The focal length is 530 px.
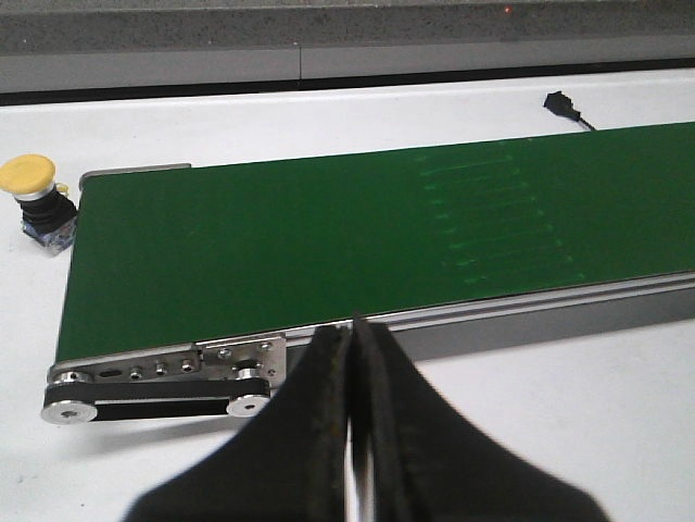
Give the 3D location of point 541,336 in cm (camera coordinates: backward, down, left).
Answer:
(-40.4, 7.5, -14.5)

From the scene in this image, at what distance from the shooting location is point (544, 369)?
392 mm

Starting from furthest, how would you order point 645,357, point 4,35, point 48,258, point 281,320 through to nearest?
point 4,35, point 48,258, point 645,357, point 281,320

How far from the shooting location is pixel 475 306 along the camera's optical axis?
34.3 cm

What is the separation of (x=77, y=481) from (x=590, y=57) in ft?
2.135

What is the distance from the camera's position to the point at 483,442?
0.237 feet

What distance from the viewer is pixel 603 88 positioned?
2.050ft

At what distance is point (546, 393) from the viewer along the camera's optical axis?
38.0cm

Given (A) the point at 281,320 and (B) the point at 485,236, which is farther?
(B) the point at 485,236

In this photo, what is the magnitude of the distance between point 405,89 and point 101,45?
0.314 meters

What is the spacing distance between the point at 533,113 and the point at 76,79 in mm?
481

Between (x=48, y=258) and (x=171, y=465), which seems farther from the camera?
(x=48, y=258)

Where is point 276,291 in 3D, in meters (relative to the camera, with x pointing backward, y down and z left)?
(-0.338, 0.035, 0.046)

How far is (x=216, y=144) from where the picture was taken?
0.525 m

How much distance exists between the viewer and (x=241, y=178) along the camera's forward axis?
399mm

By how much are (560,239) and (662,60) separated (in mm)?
425

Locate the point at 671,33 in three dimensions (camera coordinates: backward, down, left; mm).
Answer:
(-615, -233, -370)

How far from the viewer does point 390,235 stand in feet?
1.224

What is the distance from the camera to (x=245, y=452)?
6.8 centimetres

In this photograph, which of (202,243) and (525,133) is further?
(525,133)

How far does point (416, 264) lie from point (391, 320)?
0.147ft

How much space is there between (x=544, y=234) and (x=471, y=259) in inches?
2.40

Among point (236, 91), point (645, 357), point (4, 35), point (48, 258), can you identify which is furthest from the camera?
point (236, 91)
